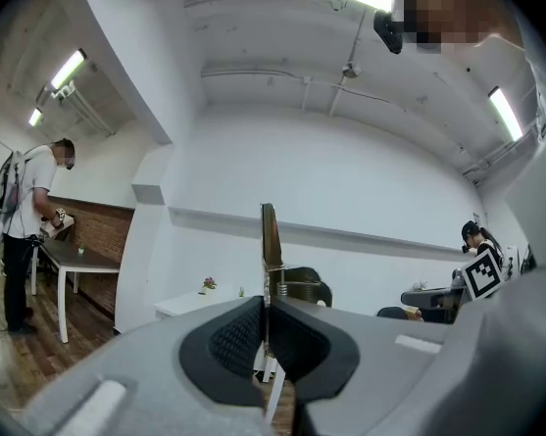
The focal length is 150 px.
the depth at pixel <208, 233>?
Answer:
about 1.39 m
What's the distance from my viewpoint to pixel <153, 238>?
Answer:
about 1.16 m
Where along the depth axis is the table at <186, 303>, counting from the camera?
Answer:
about 0.80 m
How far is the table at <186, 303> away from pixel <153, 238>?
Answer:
about 0.77 m
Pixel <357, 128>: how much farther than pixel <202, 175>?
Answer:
about 0.38 m
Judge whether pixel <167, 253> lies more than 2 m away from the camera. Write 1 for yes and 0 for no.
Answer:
0
